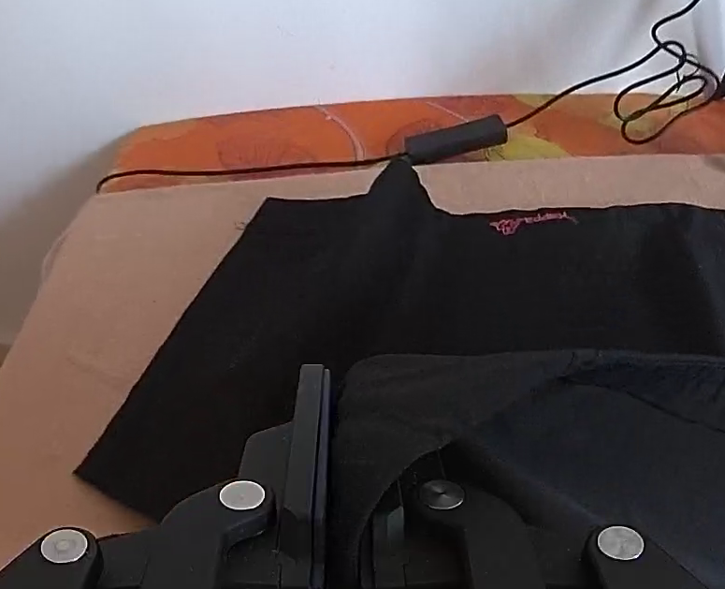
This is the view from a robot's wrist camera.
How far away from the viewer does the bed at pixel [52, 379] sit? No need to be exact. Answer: Maybe 0.27 m.
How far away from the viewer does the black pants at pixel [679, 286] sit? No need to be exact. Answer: Maybe 0.26 m.
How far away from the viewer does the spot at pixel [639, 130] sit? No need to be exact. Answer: Maybe 0.37 m.
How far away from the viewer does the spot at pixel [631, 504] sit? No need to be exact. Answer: Maybe 0.20 m.
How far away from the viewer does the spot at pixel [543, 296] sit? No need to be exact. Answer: Maybe 0.27 m.
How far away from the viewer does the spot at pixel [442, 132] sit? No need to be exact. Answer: Maybe 0.36 m.
